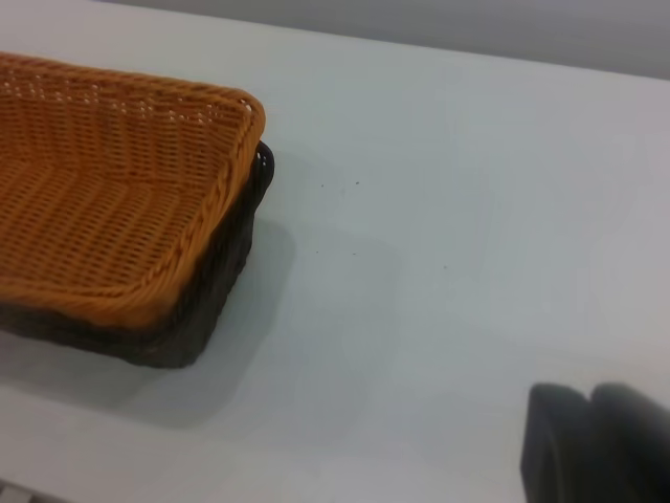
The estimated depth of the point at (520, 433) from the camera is 374mm.
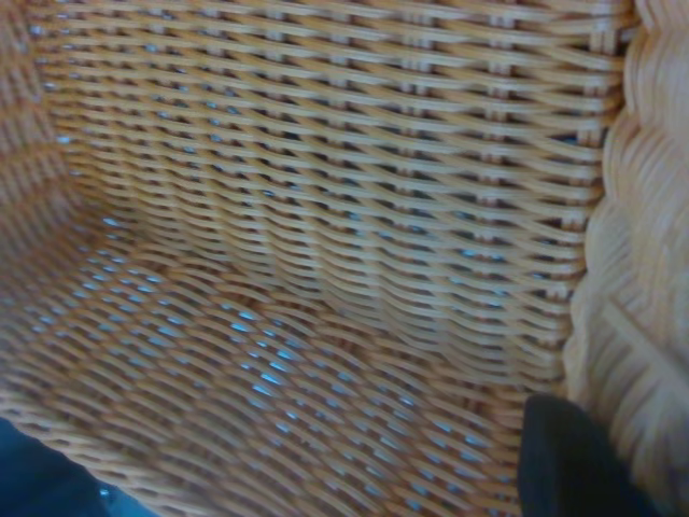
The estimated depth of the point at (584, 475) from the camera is 90mm.
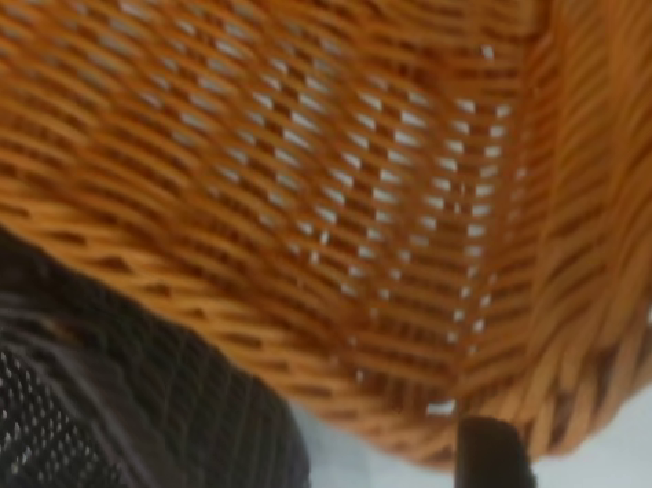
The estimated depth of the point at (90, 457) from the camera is 444mm.
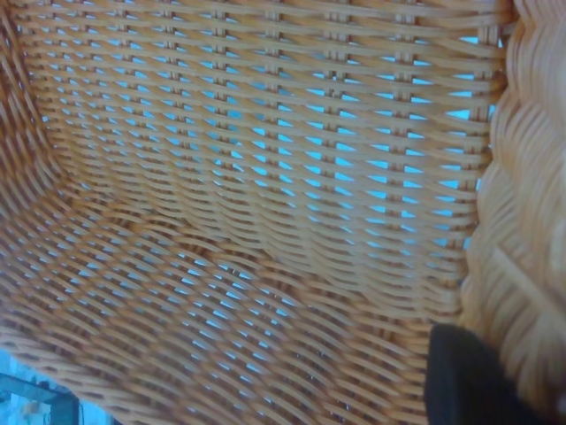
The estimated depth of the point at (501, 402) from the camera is 86mm.
